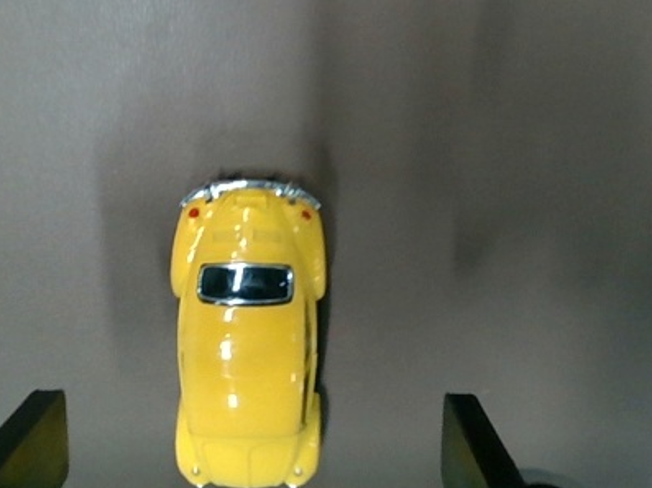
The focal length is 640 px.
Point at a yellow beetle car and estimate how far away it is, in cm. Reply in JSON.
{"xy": [250, 239], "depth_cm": 17.7}
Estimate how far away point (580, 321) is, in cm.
21.1
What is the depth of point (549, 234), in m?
0.20
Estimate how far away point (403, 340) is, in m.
0.21
